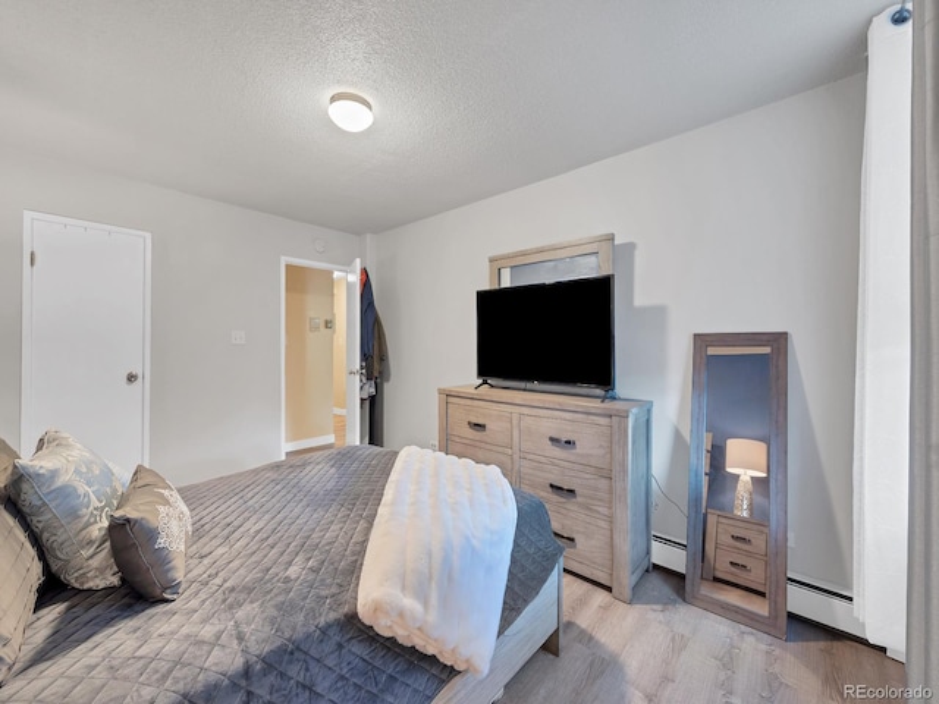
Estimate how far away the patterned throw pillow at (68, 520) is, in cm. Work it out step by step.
Edge pixels: (68, 435), (69, 586)
Physical span: about 37.3 cm
Span in pixels = sqrt((69 - 68)^2 + (586 - 435)^2) = 151 px
Focal length: about 390 px
Distance = focal length * physical span / span in pixels = 390 * 37.3 / 151 = 96.3 cm
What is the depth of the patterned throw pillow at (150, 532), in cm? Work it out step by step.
Edge pixels: (158, 473), (138, 594)
Physical span: about 28.9 cm
Span in pixels = sqrt((158 - 138)^2 + (594 - 473)^2) = 123 px
Distance = focal length * physical span / span in pixels = 390 * 28.9 / 123 = 91.6 cm
